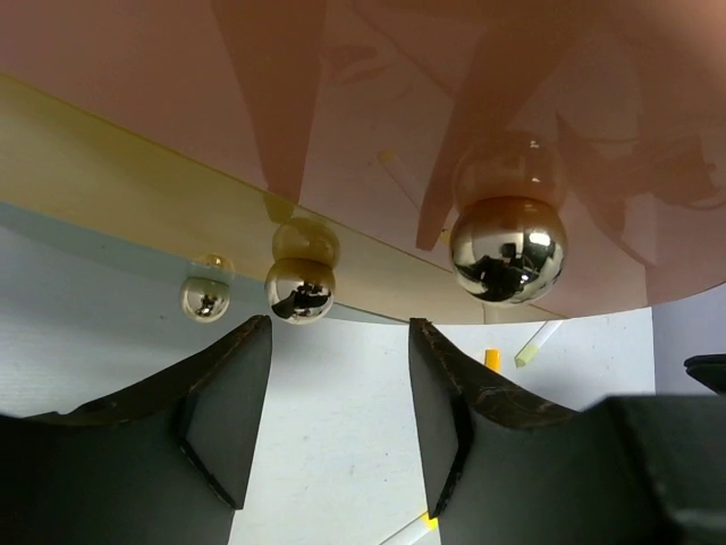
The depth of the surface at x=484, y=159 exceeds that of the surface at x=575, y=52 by 0.022 m.
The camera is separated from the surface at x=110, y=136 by 0.088 m.
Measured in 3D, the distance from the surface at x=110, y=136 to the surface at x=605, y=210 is 0.101 m.
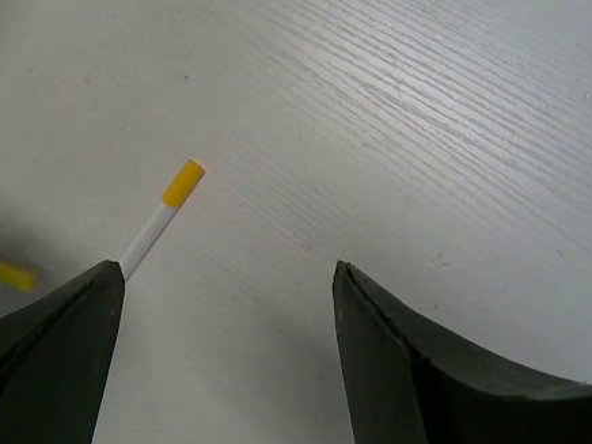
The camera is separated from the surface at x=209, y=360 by 0.333 m.
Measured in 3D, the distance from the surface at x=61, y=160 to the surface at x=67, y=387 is 0.280 m.
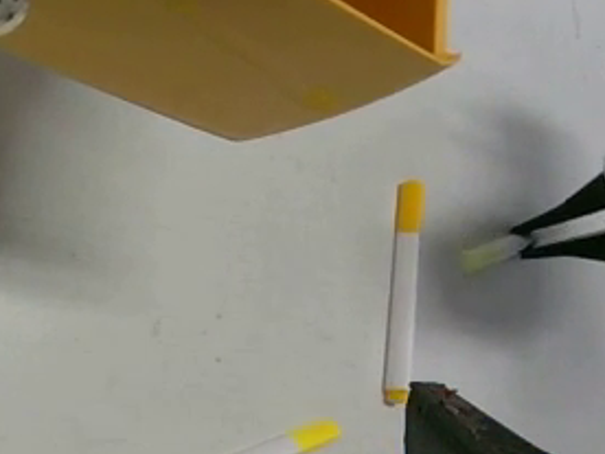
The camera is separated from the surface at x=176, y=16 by 0.203 m.
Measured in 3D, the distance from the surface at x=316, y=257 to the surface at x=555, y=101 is 0.281 m.
